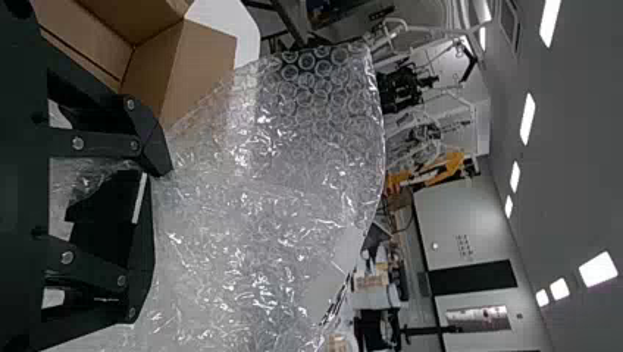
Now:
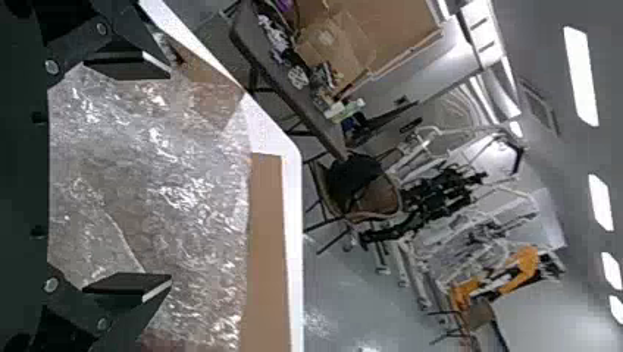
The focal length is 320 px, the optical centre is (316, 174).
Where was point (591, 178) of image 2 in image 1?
[528, 96]
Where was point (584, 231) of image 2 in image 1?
[506, 141]
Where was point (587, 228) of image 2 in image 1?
[510, 139]
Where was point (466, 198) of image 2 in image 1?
[414, 99]
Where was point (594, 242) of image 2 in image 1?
[511, 153]
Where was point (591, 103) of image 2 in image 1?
[553, 22]
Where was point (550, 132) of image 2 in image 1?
[510, 45]
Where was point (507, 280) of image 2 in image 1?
[433, 176]
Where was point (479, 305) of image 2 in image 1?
[404, 193]
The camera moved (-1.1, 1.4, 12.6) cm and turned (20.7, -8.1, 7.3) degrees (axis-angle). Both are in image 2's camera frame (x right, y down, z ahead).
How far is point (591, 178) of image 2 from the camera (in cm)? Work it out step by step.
Match in image 1: (528, 96)
Lens distortion: small
With the camera's turn undone = (528, 96) rotated by (-20.7, 8.1, -7.3) degrees = (585, 180)
Shift in x = 585 - 591 = -6 px, too small to triangulate
Depth by eye ≈ 442.3 cm
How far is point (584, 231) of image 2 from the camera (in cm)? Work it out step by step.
Match in image 1: (506, 141)
Lens distortion: small
With the camera's turn undone = (506, 141) rotated by (-20.7, 8.1, -7.3) degrees = (578, 231)
Shift in x = 578 - 584 = -6 px, too small to triangulate
Depth by eye ≈ 602.0 cm
